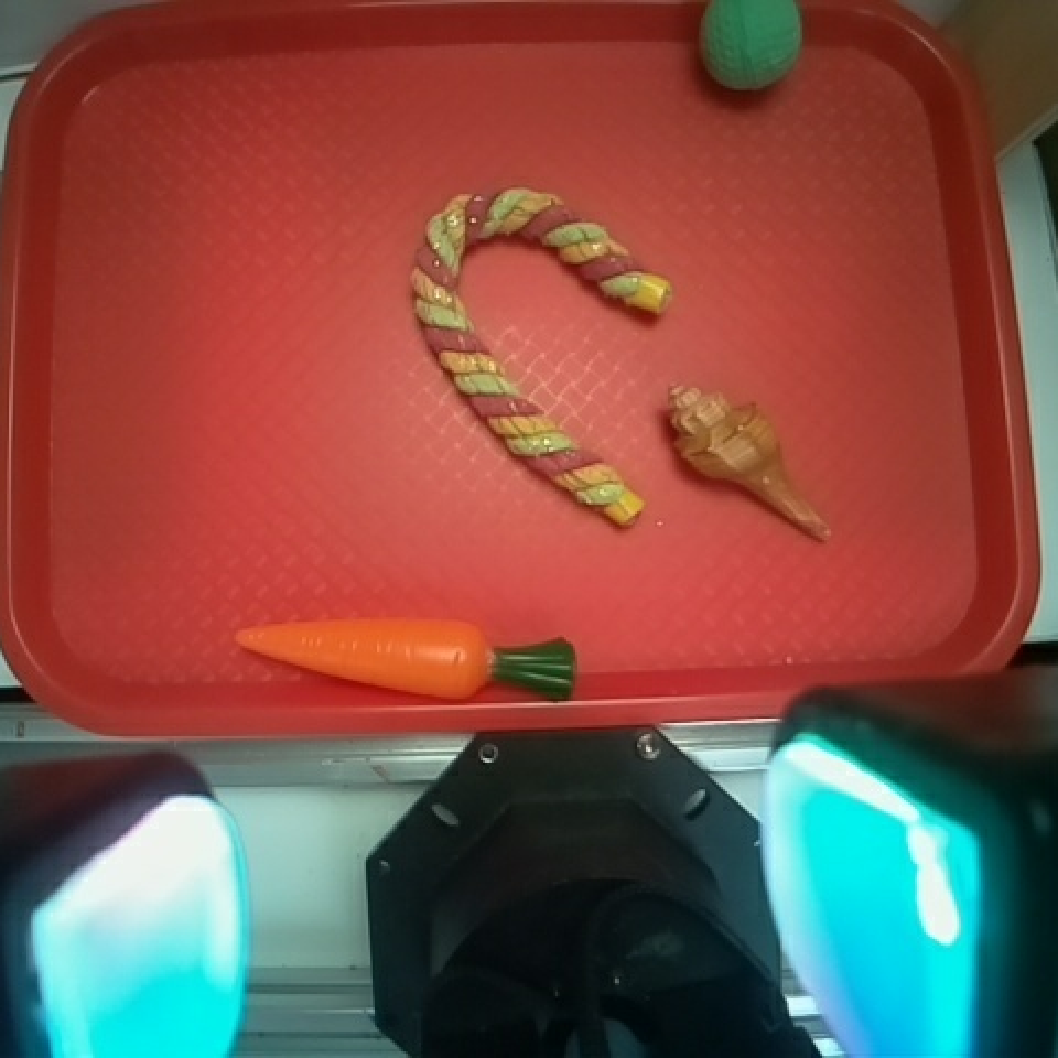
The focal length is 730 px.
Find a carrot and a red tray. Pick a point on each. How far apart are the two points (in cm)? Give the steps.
Carrot: at (404, 657), depth ≈ 26.4 cm
Red tray: at (65, 329), depth ≈ 28.9 cm
Difference in the image plane ≈ 19.4 cm
Depth difference = 28.9 - 26.4 = 2.5 cm
Total distance = √(difference in the image plane² + depth difference²) = √(19.4² + 2.5²) = 19.6 cm
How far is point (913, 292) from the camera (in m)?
0.302
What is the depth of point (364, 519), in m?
0.288
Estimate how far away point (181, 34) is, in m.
0.290
